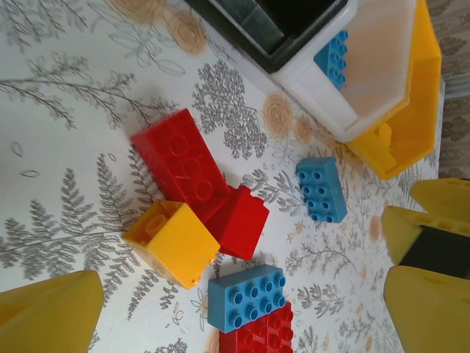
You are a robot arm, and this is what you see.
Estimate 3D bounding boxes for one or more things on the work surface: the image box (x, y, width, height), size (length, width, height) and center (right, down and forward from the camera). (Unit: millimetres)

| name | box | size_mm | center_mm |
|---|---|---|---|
| yellow toy block | [123, 200, 97, 89] | [40, 33, 32] | [-38, 39, 167] |

